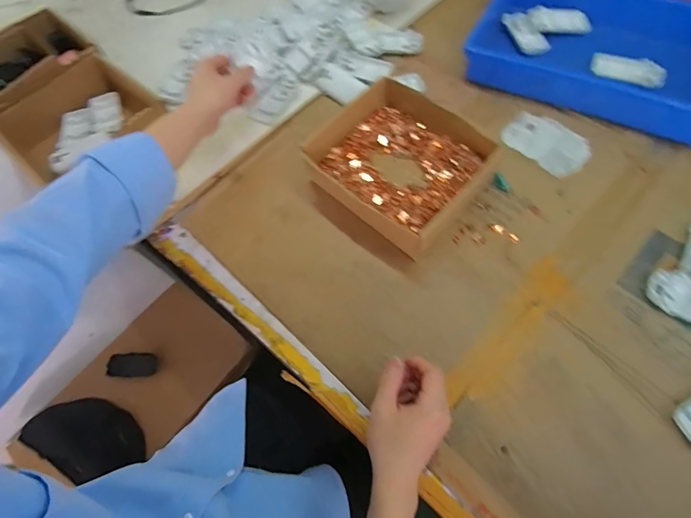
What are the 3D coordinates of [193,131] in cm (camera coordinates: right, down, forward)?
(-18.9, -15.9, 48.4)

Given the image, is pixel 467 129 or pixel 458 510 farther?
pixel 467 129

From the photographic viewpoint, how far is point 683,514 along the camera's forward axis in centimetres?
36.7

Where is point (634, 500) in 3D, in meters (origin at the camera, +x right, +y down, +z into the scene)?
(0.281, 0.234, 0.377)

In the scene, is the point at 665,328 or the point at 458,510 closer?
the point at 458,510

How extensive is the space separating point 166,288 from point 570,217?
2.723 feet

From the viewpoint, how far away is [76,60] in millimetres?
608

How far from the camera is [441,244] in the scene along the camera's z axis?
0.513 metres

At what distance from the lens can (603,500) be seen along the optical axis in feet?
1.260

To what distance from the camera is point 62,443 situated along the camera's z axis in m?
0.799

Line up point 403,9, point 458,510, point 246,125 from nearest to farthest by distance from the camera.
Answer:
point 458,510
point 246,125
point 403,9

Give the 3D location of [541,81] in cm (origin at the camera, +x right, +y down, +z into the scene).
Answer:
(28.8, -26.1, 57.2)

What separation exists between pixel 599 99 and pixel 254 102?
51.4cm

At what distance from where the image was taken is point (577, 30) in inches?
24.97

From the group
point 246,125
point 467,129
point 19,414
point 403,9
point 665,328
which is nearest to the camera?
point 665,328

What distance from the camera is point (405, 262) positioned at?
1.677 ft

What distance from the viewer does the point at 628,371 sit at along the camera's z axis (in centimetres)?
42.3

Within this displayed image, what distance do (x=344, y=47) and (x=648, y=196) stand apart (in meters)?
0.502

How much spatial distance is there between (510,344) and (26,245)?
1.615ft

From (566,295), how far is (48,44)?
910mm

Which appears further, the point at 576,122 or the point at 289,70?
the point at 289,70

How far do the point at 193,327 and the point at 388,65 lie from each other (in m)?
0.676

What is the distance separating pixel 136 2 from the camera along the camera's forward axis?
761 mm
